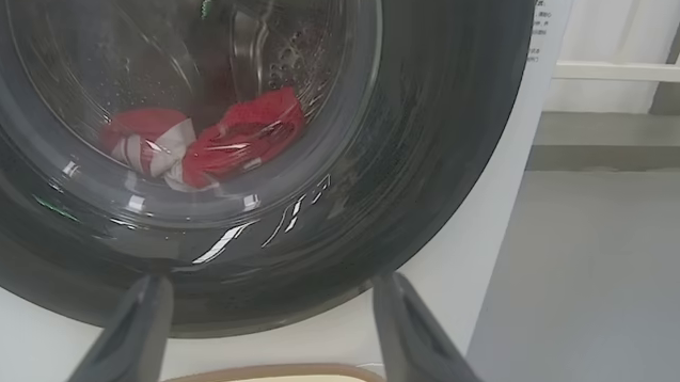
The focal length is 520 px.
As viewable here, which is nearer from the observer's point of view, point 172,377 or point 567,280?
point 172,377

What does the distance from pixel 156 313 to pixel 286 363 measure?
0.482 m

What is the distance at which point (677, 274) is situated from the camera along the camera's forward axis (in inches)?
41.26

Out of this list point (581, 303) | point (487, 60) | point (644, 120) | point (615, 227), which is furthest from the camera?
point (644, 120)

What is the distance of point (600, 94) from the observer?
1.707 metres

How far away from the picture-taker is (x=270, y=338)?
1.704ft

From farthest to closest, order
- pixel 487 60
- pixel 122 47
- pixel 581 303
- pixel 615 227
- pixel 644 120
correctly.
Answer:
1. pixel 644 120
2. pixel 615 227
3. pixel 581 303
4. pixel 122 47
5. pixel 487 60

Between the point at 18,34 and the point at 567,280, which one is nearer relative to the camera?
the point at 18,34

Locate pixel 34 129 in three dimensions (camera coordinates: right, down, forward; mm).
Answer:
(-252, -52, 407)

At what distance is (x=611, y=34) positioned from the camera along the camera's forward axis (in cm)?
149.7

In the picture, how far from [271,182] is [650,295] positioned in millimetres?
822

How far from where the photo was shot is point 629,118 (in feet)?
5.424

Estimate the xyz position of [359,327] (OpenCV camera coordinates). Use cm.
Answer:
(2.0, 14.2, 53.3)

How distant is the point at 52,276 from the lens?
0.398 meters

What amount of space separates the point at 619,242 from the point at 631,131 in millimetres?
534

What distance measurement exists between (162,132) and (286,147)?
125mm

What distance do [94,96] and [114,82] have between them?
0.083 ft

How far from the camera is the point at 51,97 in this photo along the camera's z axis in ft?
1.524

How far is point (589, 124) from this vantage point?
1.580m

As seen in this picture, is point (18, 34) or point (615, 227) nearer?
point (18, 34)

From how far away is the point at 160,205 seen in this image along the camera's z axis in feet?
1.500

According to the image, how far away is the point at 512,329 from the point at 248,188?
1.893 ft

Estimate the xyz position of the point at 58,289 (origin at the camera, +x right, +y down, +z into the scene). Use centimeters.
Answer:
(-23.6, 8.3, 40.4)
